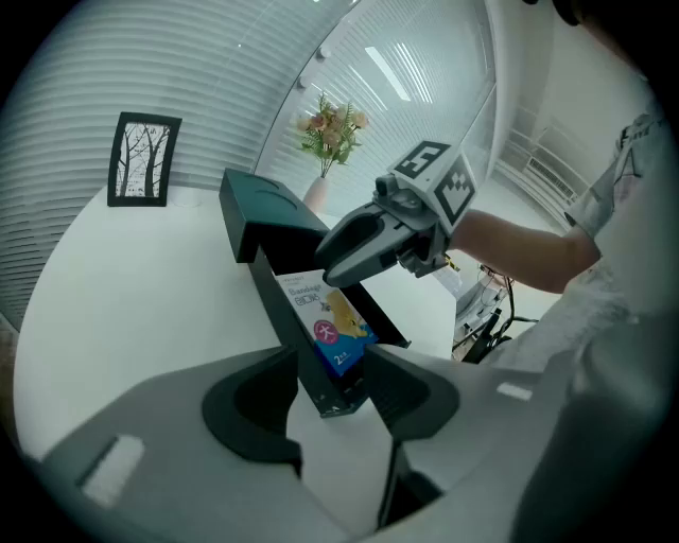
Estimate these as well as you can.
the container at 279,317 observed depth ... 15cm
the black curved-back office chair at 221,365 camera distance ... black curved-back office chair not visible
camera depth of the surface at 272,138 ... 31cm
